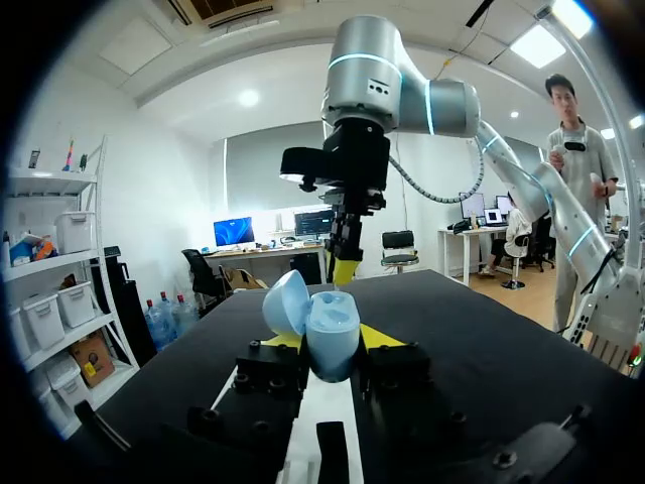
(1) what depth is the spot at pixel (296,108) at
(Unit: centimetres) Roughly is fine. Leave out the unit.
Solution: 231
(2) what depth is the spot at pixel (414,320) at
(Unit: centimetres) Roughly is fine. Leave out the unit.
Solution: 36
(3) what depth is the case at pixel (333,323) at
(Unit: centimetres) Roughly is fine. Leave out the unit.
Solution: 10
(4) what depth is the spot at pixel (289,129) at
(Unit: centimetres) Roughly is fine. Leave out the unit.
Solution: 275
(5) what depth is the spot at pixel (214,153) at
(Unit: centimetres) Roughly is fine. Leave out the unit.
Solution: 277
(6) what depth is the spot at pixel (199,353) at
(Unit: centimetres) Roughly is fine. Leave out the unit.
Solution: 28
